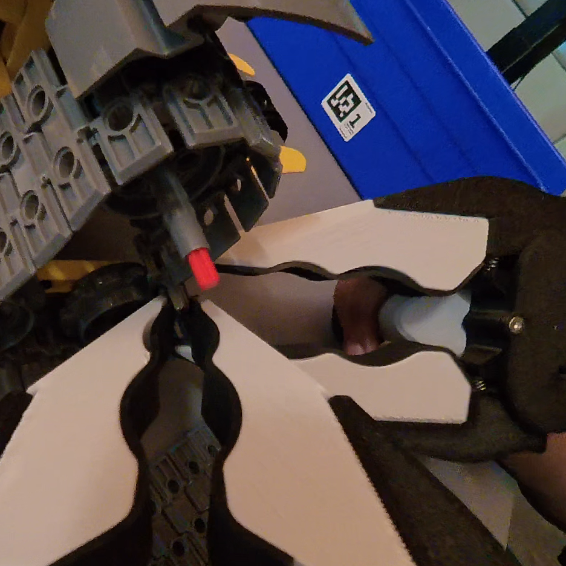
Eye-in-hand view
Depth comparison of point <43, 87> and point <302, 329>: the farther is point <302, 329>.
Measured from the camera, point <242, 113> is 10.1cm away.
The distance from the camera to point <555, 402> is 18.3cm.
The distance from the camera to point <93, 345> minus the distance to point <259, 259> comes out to -5.2cm.
